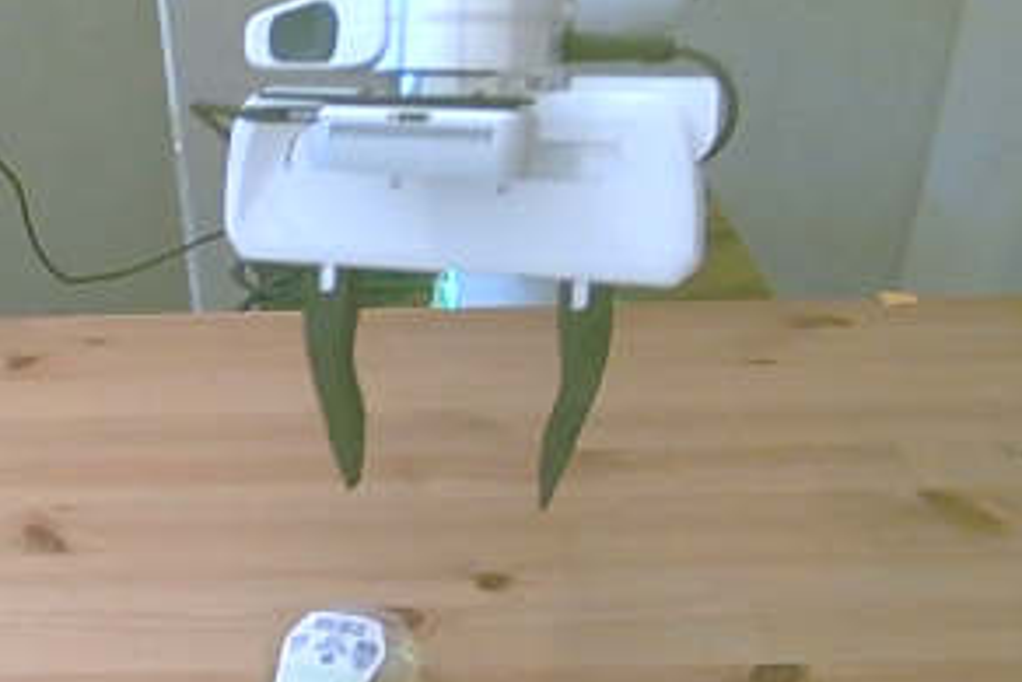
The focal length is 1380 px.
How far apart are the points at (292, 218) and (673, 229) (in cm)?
15.9
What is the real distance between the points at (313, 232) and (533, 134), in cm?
10.2
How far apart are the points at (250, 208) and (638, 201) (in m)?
0.17
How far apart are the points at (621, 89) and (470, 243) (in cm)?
8.4
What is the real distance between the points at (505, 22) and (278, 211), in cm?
12.7
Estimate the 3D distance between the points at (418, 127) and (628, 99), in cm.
8.6
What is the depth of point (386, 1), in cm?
53.2
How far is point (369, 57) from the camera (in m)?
0.54
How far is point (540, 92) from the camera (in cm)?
54.1
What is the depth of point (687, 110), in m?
0.54
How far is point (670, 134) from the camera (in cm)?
52.6
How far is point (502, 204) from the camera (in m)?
0.56
